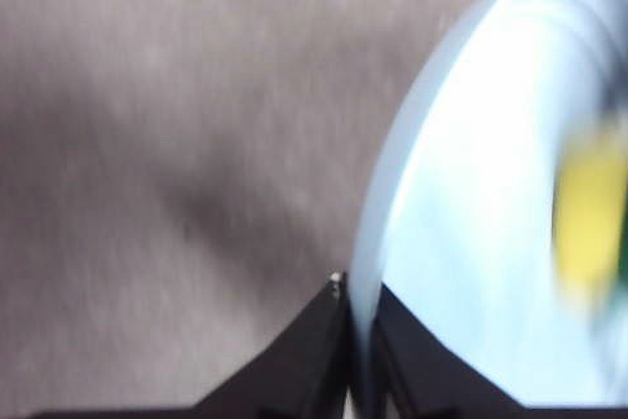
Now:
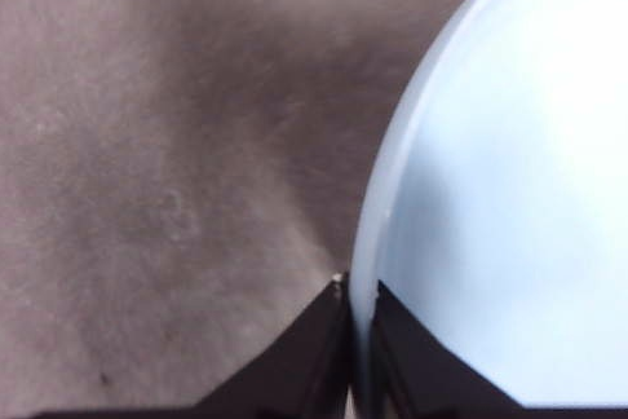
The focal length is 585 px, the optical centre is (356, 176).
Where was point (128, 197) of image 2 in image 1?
out of view
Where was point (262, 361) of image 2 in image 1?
on the gripper
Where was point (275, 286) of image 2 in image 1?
[40, 314]
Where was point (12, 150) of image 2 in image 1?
out of view
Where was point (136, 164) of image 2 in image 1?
out of view
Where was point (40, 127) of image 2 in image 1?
out of view
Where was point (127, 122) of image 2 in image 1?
out of view
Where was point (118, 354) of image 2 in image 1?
out of view
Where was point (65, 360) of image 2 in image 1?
out of view
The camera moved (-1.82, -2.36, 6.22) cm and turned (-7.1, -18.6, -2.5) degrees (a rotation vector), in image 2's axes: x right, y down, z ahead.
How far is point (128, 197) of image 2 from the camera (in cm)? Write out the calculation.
In image 1: out of view, so can't triangulate
Estimated depth ≈ 25.5 cm
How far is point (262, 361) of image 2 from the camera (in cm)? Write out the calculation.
In image 1: it moves with the camera, so can't triangulate
Estimated depth ≈ 9.1 cm
